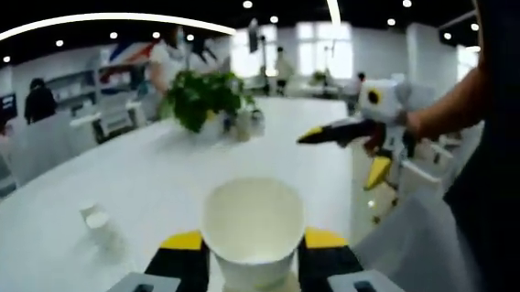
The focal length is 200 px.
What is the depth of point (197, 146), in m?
0.770
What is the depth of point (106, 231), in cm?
23.4
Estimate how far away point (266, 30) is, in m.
5.151
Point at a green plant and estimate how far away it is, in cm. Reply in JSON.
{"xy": [197, 96], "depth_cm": 65.9}
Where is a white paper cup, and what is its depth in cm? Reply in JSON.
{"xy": [252, 230], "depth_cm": 9.1}
